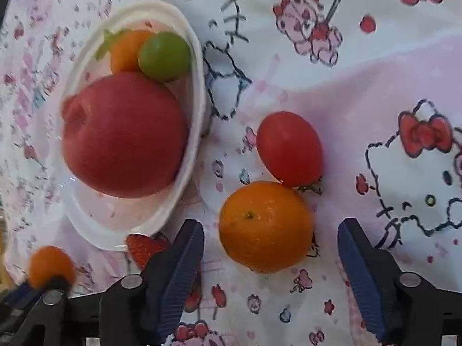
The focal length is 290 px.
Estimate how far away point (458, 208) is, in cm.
9.6
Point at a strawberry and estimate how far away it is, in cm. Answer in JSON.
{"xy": [142, 247], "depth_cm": 15.0}
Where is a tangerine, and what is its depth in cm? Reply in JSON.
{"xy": [264, 219], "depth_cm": 11.8}
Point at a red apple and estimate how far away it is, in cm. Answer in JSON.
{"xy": [124, 126], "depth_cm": 14.0}
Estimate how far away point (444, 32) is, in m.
0.109
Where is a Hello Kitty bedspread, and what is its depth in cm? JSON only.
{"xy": [452, 6], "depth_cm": 10.6}
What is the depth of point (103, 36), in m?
0.219
